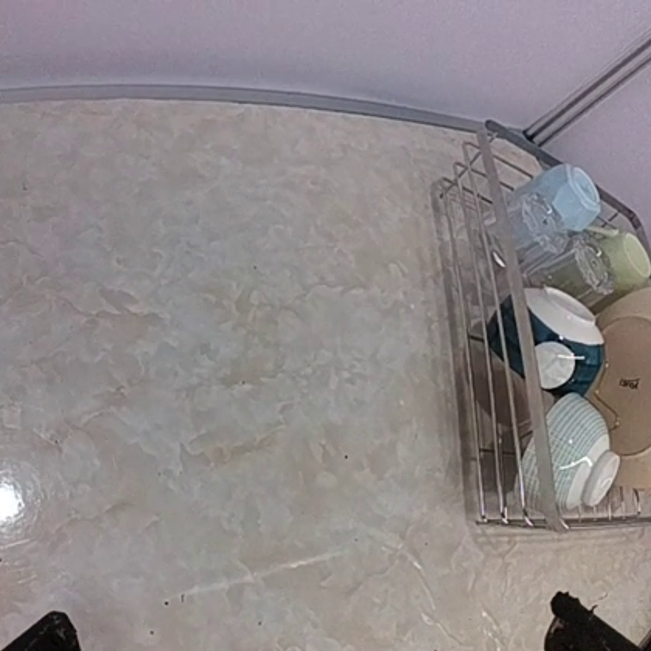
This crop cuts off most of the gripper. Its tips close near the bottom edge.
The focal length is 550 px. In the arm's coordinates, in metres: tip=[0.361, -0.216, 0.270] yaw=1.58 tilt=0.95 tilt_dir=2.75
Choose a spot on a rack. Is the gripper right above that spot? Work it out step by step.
Rack: pixel (495, 437)
Where the gripper would land: (115, 600)
Gap right in the picture: about 0.331 m
Gap up in the picture: about 0.139 m
Picture right, in the arm's axes = (cos(yaw), sin(yaw)) = (cos(1.58), sin(1.58)) = (-0.009, 1.000)
Picture up, in the arm's axes = (-sin(yaw), cos(yaw)) = (-1.000, -0.009)
Move = gap right * picture right + gap up * picture up = 0.331 * (-0.009, 1.000) + 0.139 * (-1.000, -0.009) = (-0.142, 0.330) m
New position = tip + move = (0.361, -0.216) + (-0.142, 0.330) = (0.219, 0.114) m
Length of the move = sqrt((-0.142)^2 + 0.330^2) = 0.359 m
Lined up (within 0.02 m)? 0.359 >= 0.02, so no
